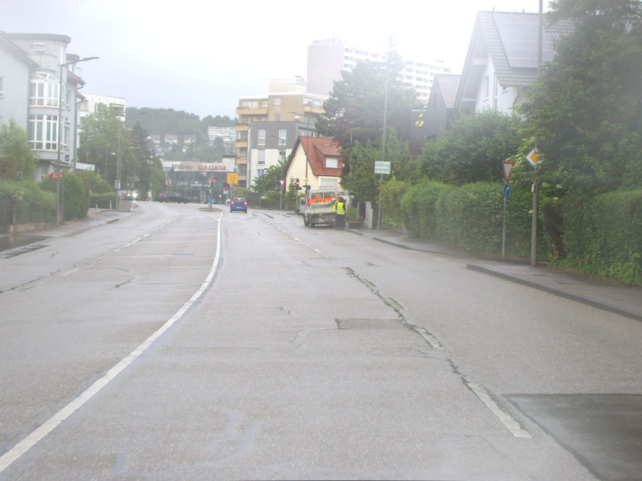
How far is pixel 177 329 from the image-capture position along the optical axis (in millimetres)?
17505

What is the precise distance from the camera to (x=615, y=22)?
3160 cm

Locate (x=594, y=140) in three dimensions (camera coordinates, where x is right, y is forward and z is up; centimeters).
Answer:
(628, 3156, 230)

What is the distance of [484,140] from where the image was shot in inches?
1903

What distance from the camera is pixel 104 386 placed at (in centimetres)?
1190

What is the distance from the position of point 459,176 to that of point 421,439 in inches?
1885

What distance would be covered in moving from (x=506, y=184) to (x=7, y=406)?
36610 millimetres

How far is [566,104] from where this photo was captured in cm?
3197

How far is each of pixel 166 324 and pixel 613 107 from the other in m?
15.3

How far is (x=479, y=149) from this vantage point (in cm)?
4817

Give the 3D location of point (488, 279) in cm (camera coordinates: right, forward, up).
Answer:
(358, 2943, -83)

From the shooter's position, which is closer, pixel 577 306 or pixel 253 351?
pixel 253 351

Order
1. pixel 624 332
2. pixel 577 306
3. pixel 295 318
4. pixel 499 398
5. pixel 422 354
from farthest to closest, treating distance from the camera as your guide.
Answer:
pixel 577 306 → pixel 295 318 → pixel 624 332 → pixel 422 354 → pixel 499 398

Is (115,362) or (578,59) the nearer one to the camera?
(115,362)

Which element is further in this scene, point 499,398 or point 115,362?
point 115,362

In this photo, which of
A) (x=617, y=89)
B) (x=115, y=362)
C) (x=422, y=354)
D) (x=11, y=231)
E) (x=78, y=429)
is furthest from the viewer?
(x=11, y=231)

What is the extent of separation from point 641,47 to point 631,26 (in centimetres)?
193

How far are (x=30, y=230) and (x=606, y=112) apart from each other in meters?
32.8

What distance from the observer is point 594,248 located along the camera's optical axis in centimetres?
3125

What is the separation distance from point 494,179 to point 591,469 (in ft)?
135

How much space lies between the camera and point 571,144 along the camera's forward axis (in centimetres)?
3169

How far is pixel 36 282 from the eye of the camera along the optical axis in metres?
27.4

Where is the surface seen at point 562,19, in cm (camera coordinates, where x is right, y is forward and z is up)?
(558, 3166, 508)
